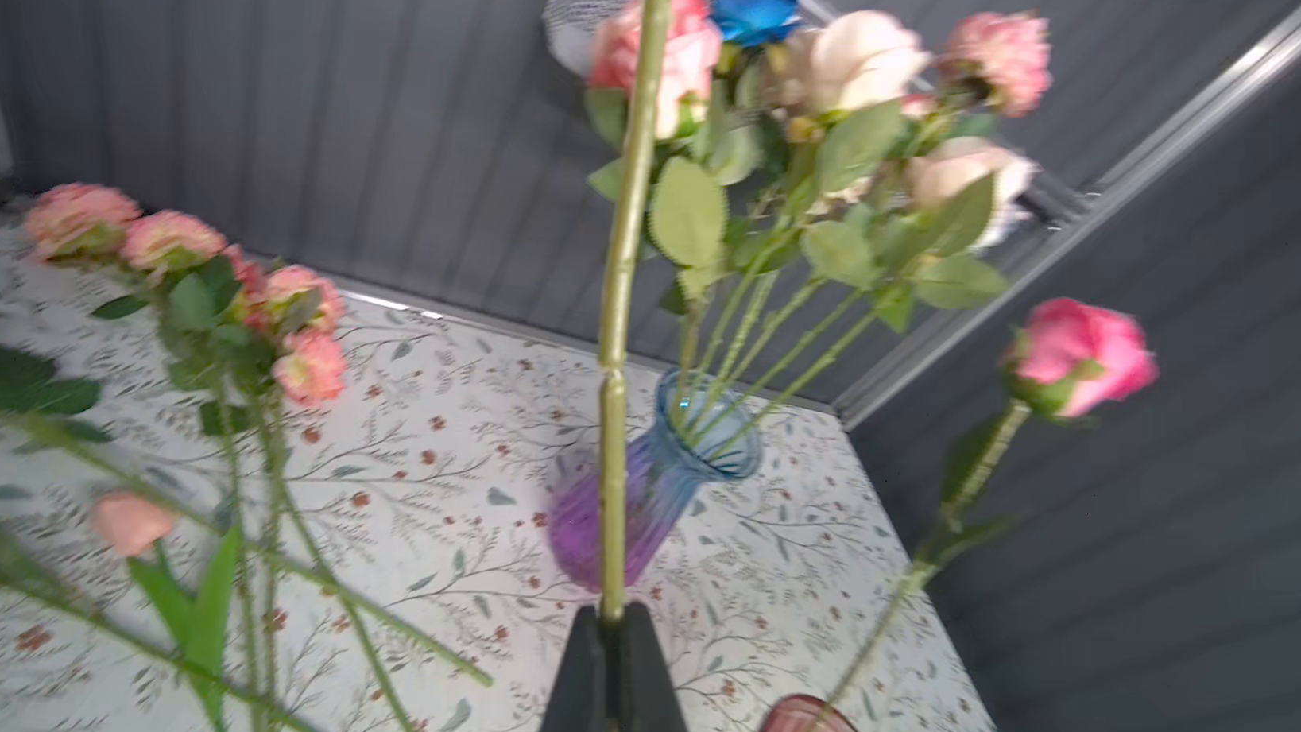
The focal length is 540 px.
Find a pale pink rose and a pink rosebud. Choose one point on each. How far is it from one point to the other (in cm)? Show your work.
Pale pink rose: pixel (997, 45), depth: about 37.3 cm
Pink rosebud: pixel (308, 370), depth: about 48.2 cm
Difference in the image plane: about 58.5 cm
Depth difference = 48.2 - 37.3 = 10.9 cm
Total distance = sqrt(difference in the image plane^2 + depth difference^2) = sqrt(58.5^2 + 10.9^2) = 59.5 cm
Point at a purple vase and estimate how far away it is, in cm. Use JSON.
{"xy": [674, 466], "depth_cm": 42.0}
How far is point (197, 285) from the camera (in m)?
0.48
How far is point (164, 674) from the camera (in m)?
0.35
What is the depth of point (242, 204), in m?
0.57
